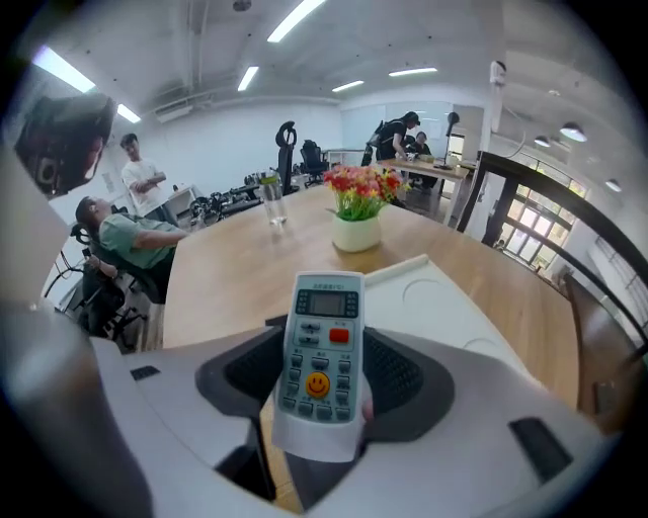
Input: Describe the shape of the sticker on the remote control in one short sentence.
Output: The sticker is round.
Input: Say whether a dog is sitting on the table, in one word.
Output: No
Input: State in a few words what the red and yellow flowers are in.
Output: In a white pot
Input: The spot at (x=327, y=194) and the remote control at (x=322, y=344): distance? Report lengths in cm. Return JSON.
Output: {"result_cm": 72.0}
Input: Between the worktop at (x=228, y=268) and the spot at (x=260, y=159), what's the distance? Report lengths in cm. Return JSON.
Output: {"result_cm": 565.4}
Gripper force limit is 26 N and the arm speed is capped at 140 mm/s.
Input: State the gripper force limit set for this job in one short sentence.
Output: The gripper force limit is 26 N.
